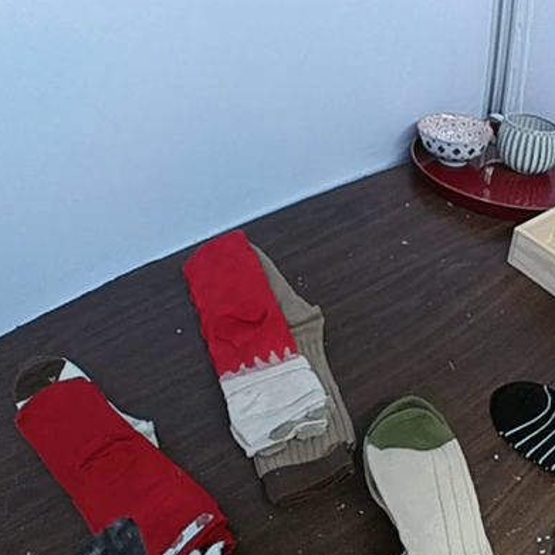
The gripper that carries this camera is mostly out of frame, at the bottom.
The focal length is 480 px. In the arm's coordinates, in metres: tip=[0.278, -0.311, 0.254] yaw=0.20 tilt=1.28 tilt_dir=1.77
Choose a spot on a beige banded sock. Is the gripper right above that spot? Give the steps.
Beige banded sock: at (305, 320)
Going straight down, the gripper lands: below the image
Gap right in the image: about -0.048 m
Gap up in the image: about 0.291 m
Image right, in the arm's axes = (cos(yaw), sin(yaw)) = (cos(0.20), sin(0.20)) = (0.980, 0.199)
Image up, in the arm's axes = (-sin(yaw), cos(yaw)) = (-0.199, 0.980)
Move = gap right * image right + gap up * image up = -0.048 * (0.980, 0.199) + 0.291 * (-0.199, 0.980) = (-0.105, 0.276) m
Goal = tip + move = (0.278, -0.311) + (-0.105, 0.276) = (0.173, -0.035) m
Length of the move = sqrt((-0.105)^2 + 0.276^2) = 0.295 m
Lined up (within 0.02 m)? 0.295 >= 0.02, so no
